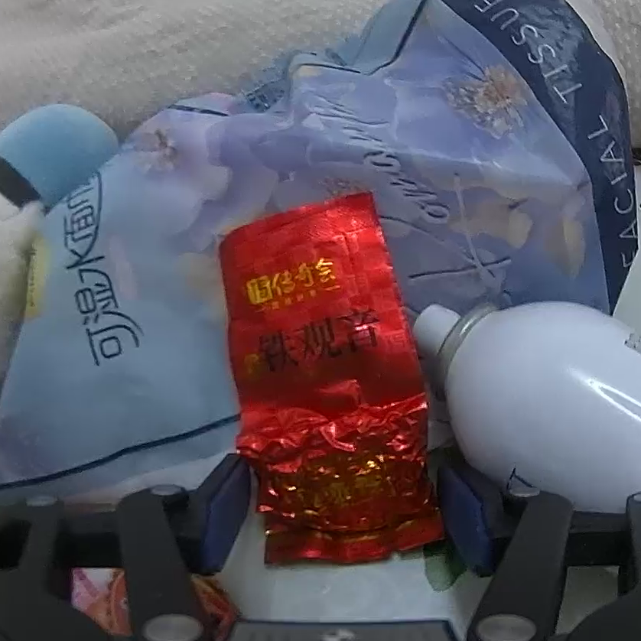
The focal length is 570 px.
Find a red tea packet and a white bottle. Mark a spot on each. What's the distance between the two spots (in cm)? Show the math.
Red tea packet: at (324, 378), depth: about 14.7 cm
White bottle: at (638, 424), depth: about 11.8 cm
Gap across the image: about 7.4 cm
Depth gap = 14.7 - 11.8 = 2.9 cm
Straight-line distance = sqrt(gap across the image^2 + depth gap^2) = sqrt(7.4^2 + 2.9^2) = 7.9 cm
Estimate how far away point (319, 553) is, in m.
0.15
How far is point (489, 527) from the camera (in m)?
0.10
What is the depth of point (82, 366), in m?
0.16
